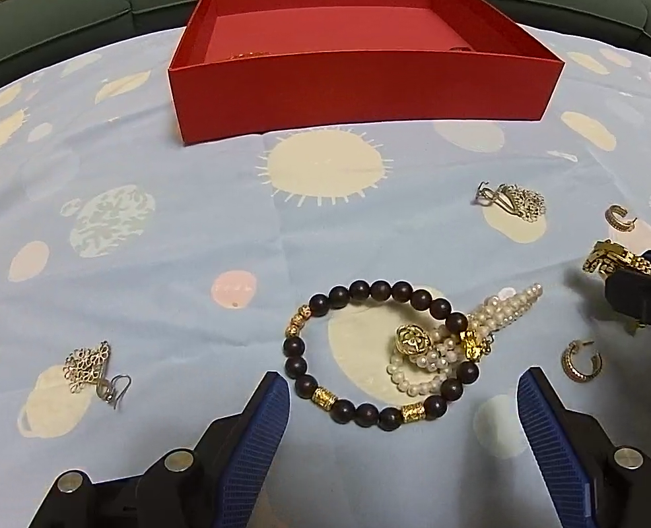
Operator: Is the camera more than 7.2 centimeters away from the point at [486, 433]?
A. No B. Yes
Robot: B. Yes
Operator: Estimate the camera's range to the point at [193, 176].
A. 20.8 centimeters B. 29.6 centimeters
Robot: A. 20.8 centimeters
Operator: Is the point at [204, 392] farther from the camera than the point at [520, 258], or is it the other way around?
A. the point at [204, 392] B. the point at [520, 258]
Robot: B. the point at [520, 258]
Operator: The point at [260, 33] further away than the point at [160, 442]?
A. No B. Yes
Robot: B. Yes
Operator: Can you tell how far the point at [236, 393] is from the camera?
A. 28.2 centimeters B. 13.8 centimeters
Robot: B. 13.8 centimeters
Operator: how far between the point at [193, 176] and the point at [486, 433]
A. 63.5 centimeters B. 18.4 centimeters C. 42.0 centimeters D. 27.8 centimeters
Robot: B. 18.4 centimeters
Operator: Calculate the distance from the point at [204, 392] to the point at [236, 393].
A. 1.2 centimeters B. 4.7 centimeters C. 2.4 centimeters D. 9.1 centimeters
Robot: A. 1.2 centimeters
